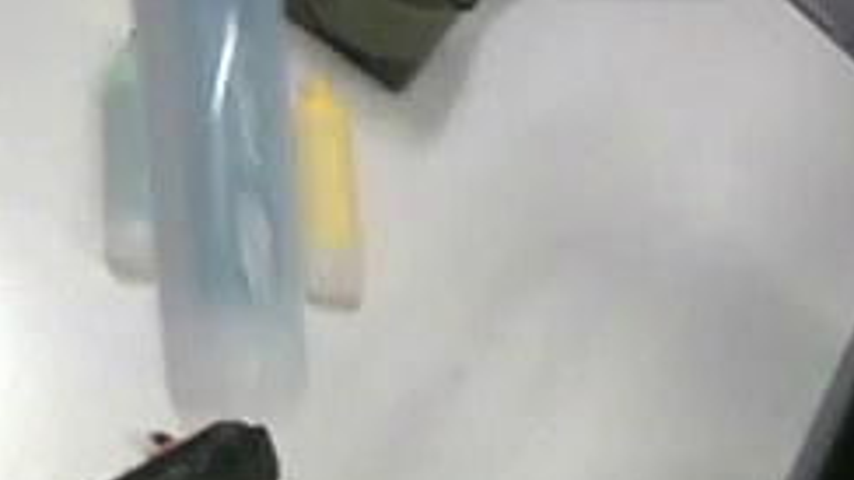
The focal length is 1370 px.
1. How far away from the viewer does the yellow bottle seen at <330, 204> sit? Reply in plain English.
Looks like 52.1 centimeters.
